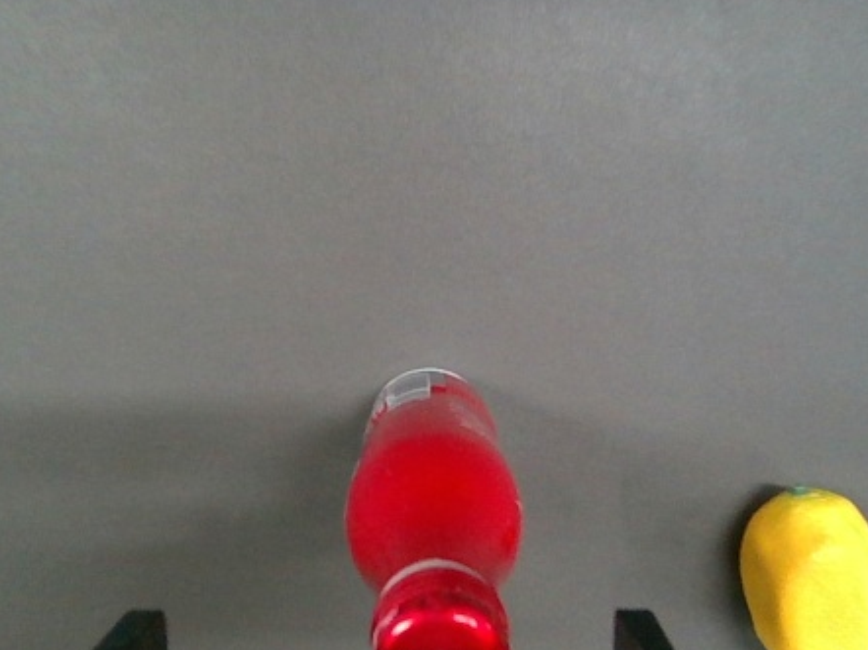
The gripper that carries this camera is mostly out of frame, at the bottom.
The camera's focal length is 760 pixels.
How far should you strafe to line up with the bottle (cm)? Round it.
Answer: 1 cm to the right.
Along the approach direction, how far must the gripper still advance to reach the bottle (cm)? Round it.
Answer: Approximately 4 cm.
